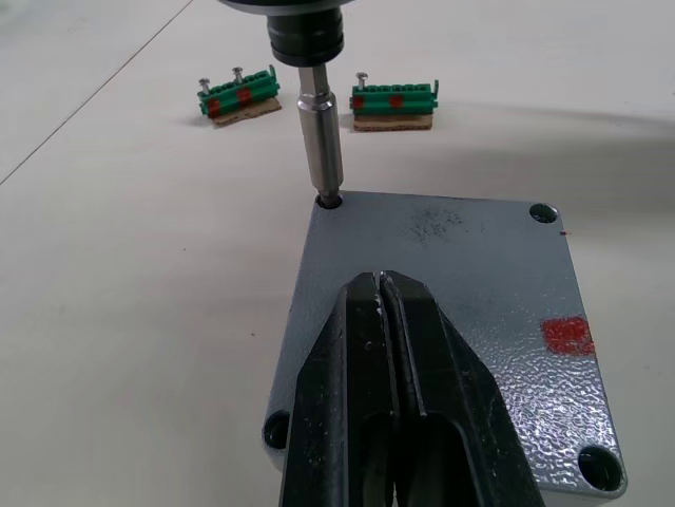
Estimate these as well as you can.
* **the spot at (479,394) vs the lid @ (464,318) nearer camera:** the spot at (479,394)
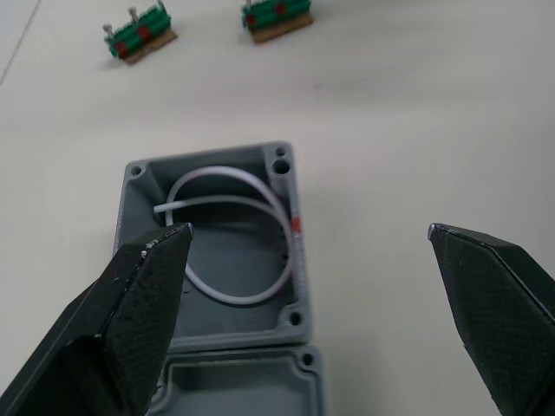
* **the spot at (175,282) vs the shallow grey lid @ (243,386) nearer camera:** the spot at (175,282)
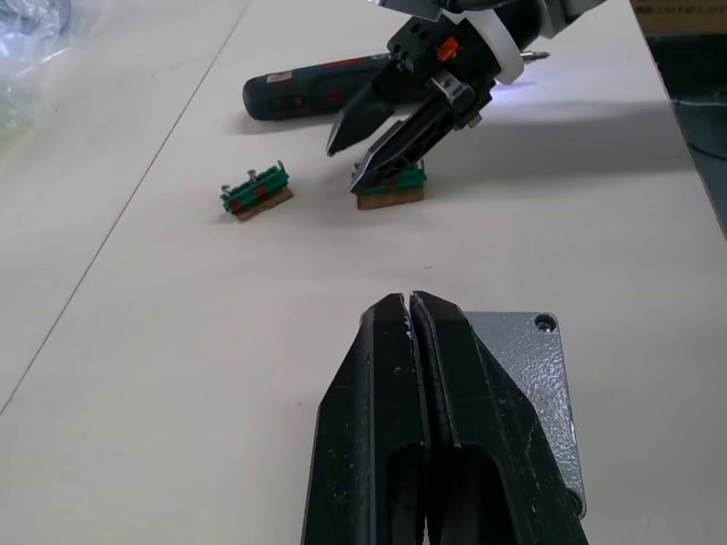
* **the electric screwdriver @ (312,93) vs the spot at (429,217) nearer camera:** the spot at (429,217)
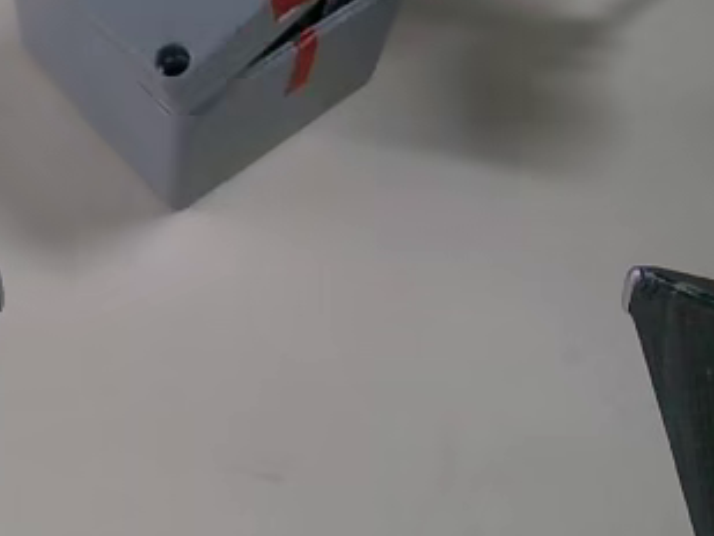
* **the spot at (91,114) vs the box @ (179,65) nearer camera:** the box @ (179,65)
